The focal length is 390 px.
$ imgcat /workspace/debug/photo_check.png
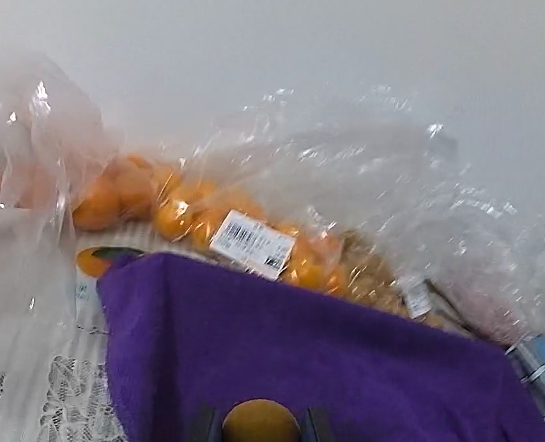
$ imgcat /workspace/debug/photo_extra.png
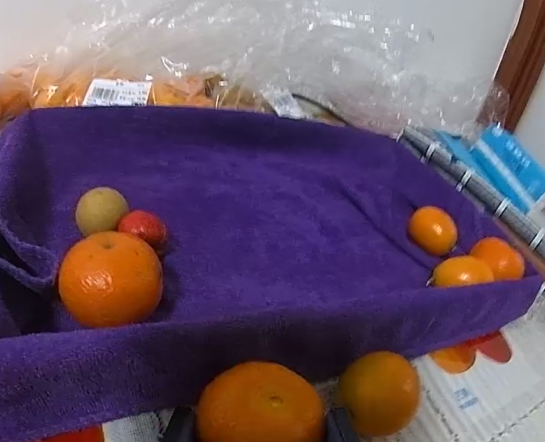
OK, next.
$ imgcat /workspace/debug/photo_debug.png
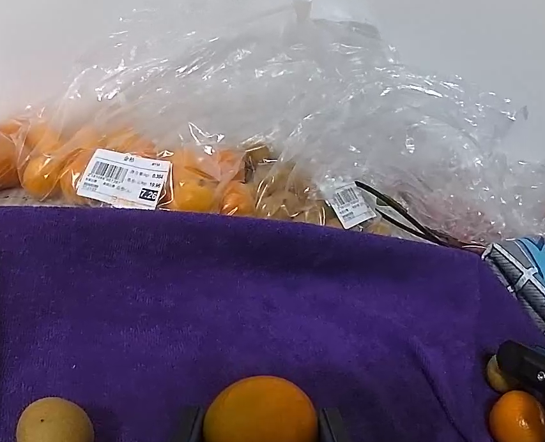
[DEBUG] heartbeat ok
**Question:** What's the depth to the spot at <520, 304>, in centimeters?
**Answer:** 24.0

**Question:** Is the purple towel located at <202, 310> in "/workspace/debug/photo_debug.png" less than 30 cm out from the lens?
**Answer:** Yes

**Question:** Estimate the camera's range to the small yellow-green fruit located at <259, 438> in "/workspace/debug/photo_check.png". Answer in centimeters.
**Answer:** 10.4

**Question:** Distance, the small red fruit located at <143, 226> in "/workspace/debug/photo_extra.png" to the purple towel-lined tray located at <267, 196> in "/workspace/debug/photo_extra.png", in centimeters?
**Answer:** 11.0

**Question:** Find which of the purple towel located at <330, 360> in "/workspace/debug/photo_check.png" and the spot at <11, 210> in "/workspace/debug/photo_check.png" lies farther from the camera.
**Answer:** purple towel located at <330, 360> in "/workspace/debug/photo_check.png"

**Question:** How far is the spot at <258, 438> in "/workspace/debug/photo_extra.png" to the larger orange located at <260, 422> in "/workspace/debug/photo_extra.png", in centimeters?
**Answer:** 0.5

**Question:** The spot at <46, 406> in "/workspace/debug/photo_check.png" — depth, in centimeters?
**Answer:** 14.1

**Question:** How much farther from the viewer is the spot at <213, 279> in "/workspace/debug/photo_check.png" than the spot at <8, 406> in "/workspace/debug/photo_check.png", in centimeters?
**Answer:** 9.3

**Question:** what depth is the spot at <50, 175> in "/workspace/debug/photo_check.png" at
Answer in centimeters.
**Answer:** 14.6

